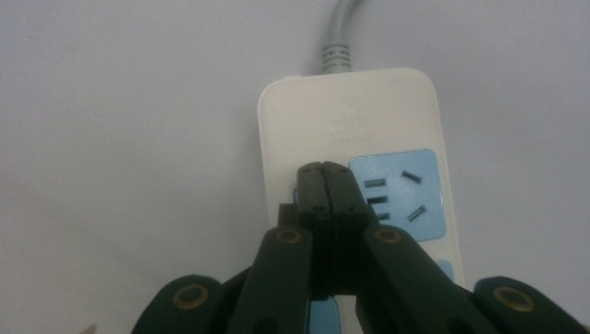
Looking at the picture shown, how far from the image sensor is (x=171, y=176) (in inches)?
5.44

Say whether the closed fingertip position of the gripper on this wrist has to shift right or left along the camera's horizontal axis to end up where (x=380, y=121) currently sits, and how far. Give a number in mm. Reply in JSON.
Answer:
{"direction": "right", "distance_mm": 24}

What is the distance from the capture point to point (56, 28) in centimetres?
13.9

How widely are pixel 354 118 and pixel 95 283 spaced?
0.13 m

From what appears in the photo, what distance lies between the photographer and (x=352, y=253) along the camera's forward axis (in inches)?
3.04

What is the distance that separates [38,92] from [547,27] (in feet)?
0.82

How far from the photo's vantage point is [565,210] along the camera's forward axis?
14.9 centimetres

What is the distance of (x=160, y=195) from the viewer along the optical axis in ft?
0.45

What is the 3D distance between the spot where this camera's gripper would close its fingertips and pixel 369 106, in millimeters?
36

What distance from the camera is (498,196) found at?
5.82 inches

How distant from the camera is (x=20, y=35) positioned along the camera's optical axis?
138mm

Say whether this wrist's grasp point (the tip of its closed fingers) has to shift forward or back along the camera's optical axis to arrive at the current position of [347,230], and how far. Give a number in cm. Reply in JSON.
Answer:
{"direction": "back", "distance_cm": 3.7}

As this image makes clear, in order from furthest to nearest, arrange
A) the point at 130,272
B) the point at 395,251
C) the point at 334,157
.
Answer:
1. the point at 130,272
2. the point at 334,157
3. the point at 395,251

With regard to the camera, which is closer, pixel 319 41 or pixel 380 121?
pixel 380 121

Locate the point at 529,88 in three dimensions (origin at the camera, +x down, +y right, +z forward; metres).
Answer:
(-0.040, 0.119, 0.153)

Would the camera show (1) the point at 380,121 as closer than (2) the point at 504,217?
Yes

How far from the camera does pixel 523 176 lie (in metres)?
0.15

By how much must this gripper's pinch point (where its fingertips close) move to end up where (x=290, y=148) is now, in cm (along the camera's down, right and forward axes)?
(-1.4, -1.0, 0.1)

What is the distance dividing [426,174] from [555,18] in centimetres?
12.4

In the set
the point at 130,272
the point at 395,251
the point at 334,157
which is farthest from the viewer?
the point at 130,272

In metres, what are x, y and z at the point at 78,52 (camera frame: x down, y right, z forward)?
(-0.053, -0.100, 0.139)

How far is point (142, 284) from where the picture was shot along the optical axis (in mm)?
134

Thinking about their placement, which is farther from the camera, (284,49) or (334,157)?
(284,49)

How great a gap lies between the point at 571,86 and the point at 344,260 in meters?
0.16

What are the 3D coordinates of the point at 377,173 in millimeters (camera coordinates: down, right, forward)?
(2, 31, 114)

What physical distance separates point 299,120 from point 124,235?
9.4 centimetres

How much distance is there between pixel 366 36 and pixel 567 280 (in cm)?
15.4
